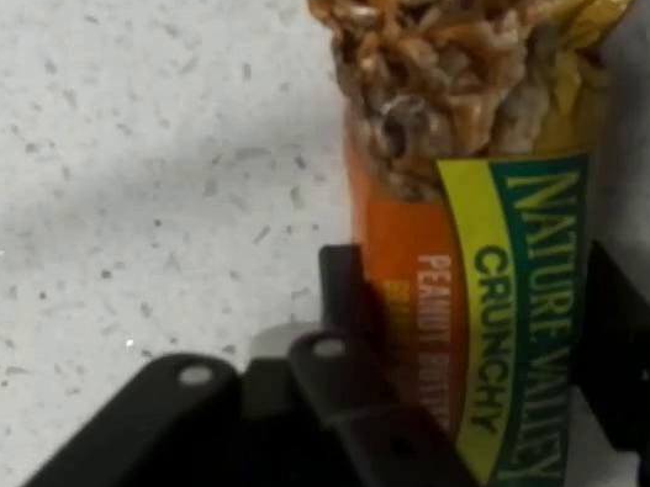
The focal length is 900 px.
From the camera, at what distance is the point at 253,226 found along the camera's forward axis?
0.177 m

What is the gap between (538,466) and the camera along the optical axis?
0.530 feet

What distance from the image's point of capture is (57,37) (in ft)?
0.535

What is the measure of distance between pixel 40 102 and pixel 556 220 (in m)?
0.097

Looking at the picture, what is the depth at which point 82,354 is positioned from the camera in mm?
190

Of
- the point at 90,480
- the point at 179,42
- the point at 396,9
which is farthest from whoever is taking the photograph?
the point at 179,42

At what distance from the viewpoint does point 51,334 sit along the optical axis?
7.42 inches

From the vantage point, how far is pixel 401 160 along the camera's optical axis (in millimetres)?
142

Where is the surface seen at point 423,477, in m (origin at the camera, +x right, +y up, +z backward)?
(0.010, -0.024, -0.093)

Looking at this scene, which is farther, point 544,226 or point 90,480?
point 544,226

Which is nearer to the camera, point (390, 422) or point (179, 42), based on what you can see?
point (390, 422)

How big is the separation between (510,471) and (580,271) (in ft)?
0.125

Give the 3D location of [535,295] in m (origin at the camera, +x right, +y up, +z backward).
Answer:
(0.034, -0.008, -0.148)

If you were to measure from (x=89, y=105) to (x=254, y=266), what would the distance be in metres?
0.045

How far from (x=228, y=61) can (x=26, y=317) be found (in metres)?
0.070

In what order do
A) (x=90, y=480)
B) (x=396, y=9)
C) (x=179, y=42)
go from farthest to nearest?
1. (x=179, y=42)
2. (x=396, y=9)
3. (x=90, y=480)

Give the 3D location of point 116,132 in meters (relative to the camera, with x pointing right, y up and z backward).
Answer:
(-0.040, 0.021, -0.170)

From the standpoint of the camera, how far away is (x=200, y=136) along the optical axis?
17.0 cm

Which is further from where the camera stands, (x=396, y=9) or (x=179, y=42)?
(x=179, y=42)

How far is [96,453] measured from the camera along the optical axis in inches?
4.13

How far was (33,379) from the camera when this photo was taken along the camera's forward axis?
0.634ft
